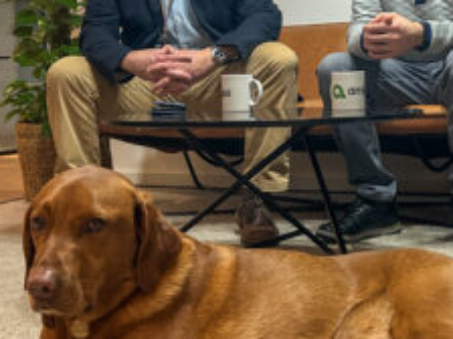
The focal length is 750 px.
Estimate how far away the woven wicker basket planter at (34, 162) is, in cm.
329.7
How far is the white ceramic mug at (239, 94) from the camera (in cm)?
204.7
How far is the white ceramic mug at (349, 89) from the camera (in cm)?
213.1
